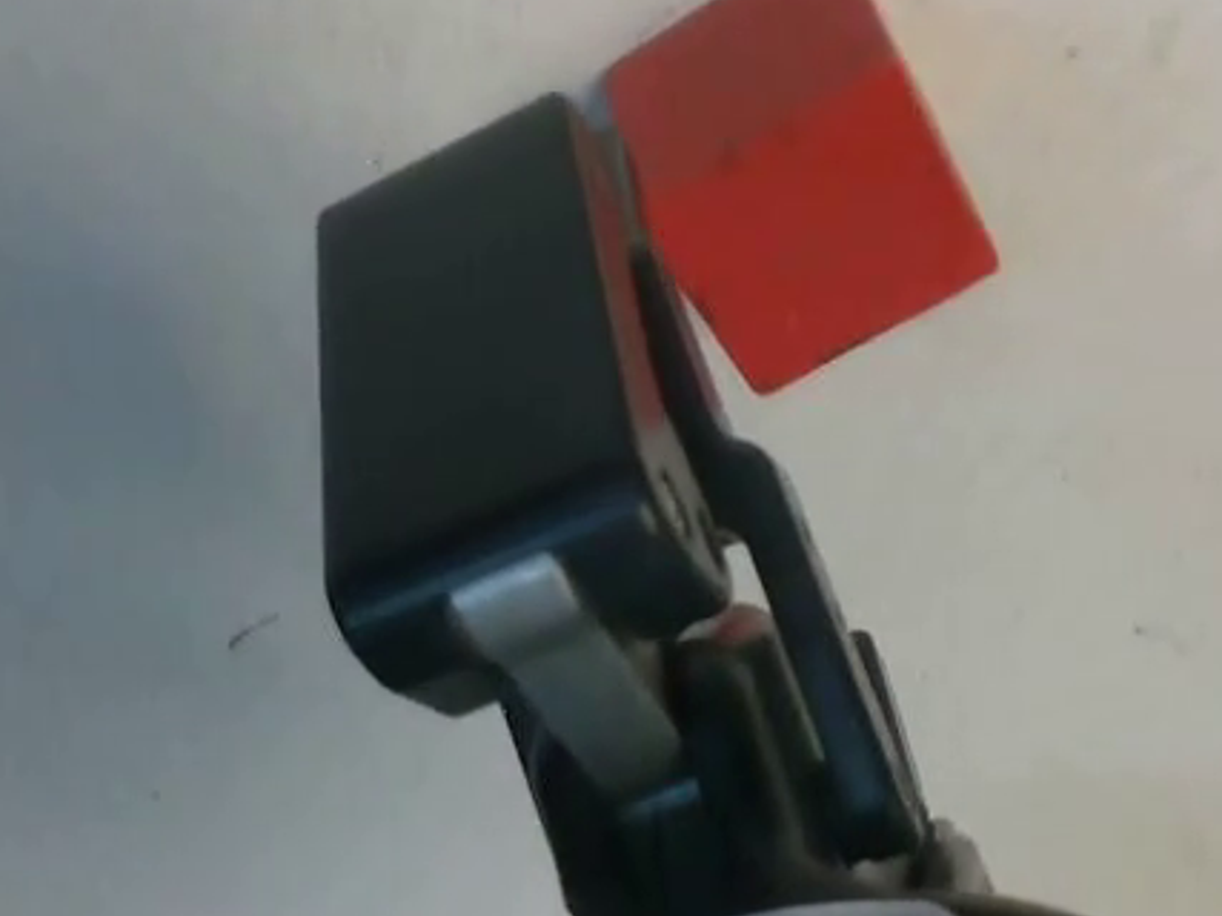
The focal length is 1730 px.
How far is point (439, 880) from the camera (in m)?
0.505
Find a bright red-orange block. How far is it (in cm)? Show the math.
Pixel: (808, 210)
Edges: (706, 6), (871, 336)
Span in pixels = √((871 − 706)² + (336 − 6)²) = 369 px
Physical span ≈ 6.9 cm
Distance = focal length × physical span ÷ span in pixels = 1730 × 6.9 ÷ 369 = 32.3 cm
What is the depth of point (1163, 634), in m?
0.448
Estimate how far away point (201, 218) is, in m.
0.350
